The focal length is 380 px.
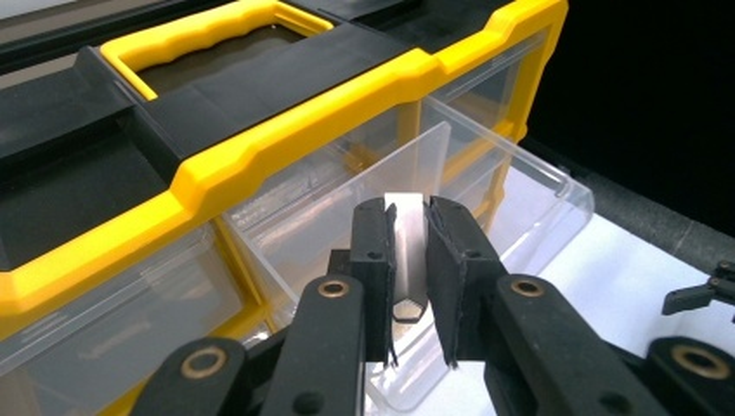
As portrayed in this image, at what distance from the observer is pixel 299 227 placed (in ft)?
0.511

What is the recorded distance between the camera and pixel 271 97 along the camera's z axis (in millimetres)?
161

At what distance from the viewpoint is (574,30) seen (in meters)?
1.153

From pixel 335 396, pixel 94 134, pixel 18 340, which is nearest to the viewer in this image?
pixel 335 396

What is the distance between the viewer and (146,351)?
0.169m

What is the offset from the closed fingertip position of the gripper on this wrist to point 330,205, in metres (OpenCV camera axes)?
(-0.026, -0.009, 0.048)

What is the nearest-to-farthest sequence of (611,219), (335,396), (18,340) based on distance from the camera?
(335,396), (18,340), (611,219)

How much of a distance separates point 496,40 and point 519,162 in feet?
0.285

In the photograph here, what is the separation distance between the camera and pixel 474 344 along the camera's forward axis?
0.262ft

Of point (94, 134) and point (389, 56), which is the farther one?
point (389, 56)

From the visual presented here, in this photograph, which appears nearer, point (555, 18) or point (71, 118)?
point (71, 118)

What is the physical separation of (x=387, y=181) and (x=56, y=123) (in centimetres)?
14.2

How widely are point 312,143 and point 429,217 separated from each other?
0.082 meters

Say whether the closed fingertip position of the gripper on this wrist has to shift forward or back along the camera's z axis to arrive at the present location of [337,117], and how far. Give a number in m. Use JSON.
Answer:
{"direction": "forward", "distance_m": 0.049}

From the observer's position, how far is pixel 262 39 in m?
0.237

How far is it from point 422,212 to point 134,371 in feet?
0.525

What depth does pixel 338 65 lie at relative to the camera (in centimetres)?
17.9

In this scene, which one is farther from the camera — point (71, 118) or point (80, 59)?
point (80, 59)

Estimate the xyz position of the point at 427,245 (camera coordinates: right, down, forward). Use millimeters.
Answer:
(15, 9, 94)

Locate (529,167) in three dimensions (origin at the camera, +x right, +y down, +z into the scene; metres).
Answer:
(0.073, -0.018, 0.169)

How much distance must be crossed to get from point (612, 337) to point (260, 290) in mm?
396

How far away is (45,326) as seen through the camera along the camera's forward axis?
0.118 metres

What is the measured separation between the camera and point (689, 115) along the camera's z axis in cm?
107.0

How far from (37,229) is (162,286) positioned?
0.151 ft

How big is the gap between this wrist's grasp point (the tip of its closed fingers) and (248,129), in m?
0.077

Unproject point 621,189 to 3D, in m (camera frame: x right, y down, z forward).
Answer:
(0.931, -0.068, 1.372)

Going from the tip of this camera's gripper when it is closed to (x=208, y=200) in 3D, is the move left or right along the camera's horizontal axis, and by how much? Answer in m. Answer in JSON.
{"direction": "left", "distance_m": 0.066}
